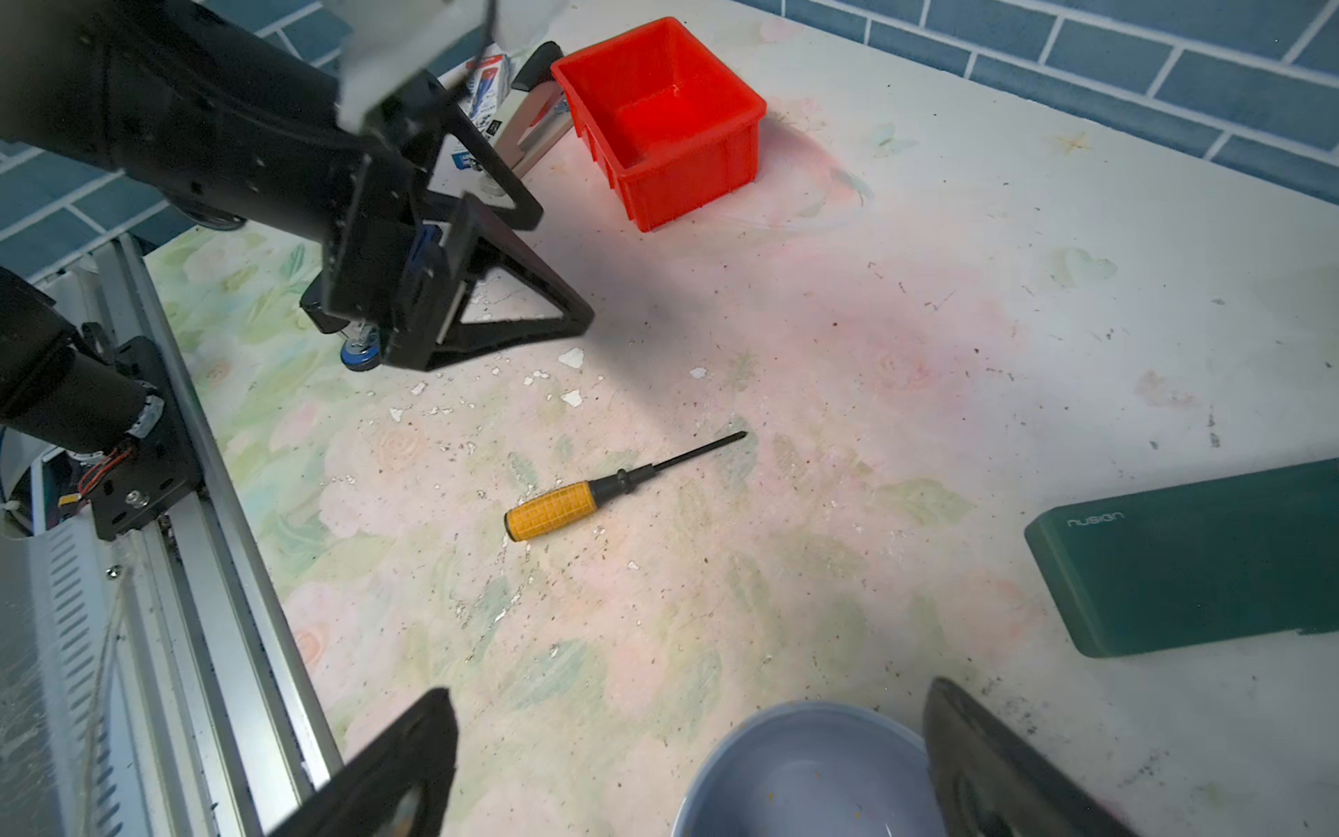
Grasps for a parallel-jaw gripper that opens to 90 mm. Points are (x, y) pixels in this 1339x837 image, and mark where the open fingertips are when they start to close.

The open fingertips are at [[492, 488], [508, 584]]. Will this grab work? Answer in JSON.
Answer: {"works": false, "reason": "slips"}

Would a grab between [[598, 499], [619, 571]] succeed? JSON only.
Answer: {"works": false, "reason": "finger_hits_object"}

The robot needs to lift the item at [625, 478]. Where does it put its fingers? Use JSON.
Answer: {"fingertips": [[577, 474], [594, 531]]}

